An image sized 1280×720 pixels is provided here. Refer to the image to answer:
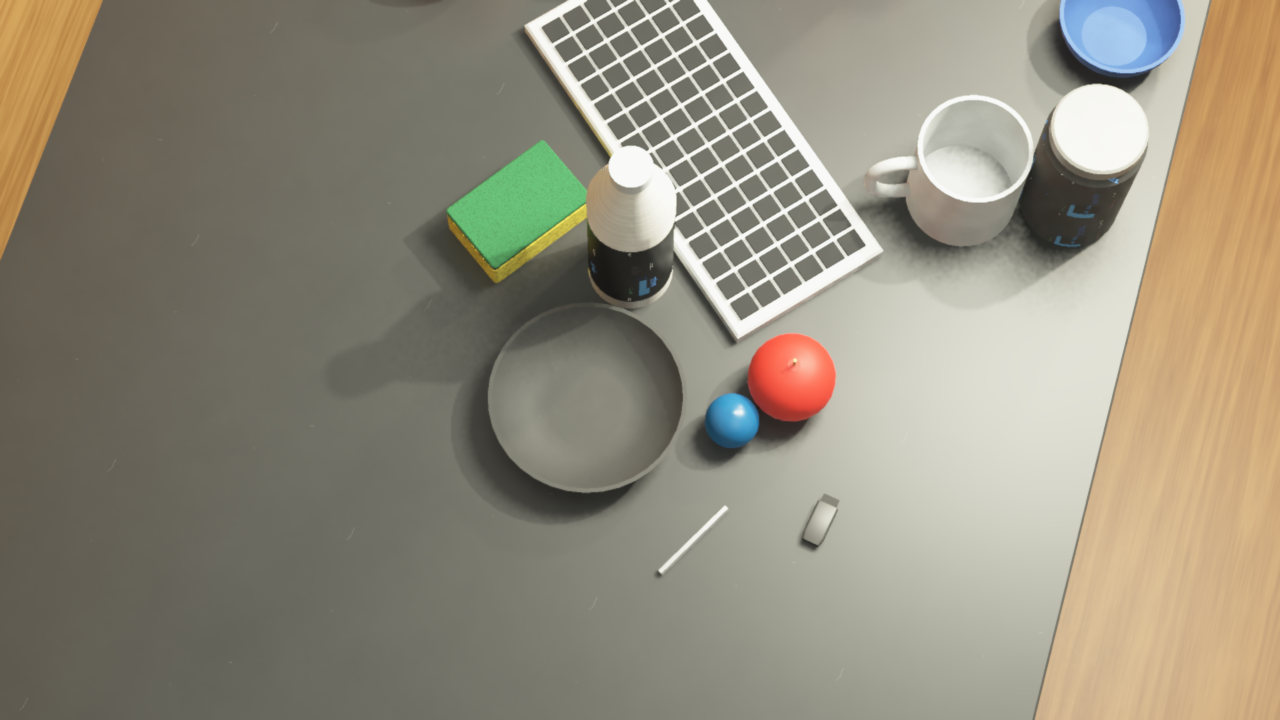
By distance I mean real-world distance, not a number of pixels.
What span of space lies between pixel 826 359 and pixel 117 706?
0.56m

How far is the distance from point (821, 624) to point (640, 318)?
25.9cm

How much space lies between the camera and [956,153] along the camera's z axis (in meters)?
1.99

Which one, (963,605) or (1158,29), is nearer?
(963,605)

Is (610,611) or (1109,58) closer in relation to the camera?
(610,611)

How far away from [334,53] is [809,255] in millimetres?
401

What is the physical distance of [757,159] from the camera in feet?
6.48

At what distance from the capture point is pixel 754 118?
1989 millimetres

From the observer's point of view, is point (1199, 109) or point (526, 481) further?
point (1199, 109)

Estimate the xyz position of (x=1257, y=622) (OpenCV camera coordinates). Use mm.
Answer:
(643, 273, 2726)

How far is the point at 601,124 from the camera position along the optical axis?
1.99 meters

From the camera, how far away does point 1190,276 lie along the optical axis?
2847 mm

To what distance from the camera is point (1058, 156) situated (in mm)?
1851

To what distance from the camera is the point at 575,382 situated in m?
1.93

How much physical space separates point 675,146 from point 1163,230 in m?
1.04

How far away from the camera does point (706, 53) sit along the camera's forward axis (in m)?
2.00

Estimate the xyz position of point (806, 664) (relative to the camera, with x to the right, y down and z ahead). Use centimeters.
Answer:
(11.9, 21.8, 187.1)
